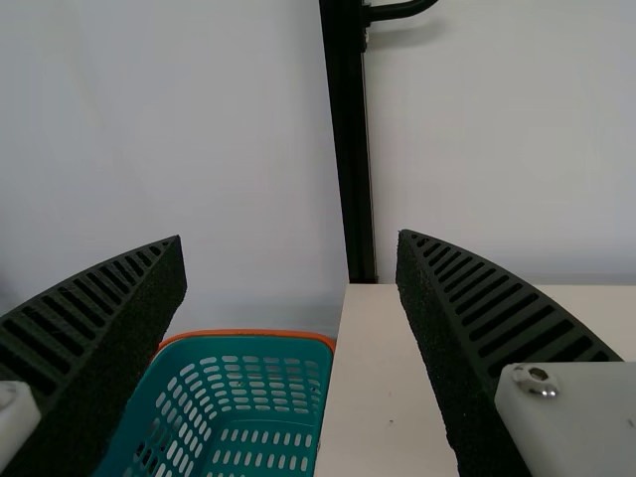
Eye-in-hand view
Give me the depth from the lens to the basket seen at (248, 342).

58.7 centimetres.

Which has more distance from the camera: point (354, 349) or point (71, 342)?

Point (354, 349).

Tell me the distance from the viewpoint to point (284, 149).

55.2 centimetres.

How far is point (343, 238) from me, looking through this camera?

61.4 centimetres.

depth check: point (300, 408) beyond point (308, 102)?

Yes.

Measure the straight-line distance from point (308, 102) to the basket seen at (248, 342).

35.8 centimetres.

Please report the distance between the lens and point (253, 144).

55.5 centimetres.

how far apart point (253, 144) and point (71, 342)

49.7 centimetres.

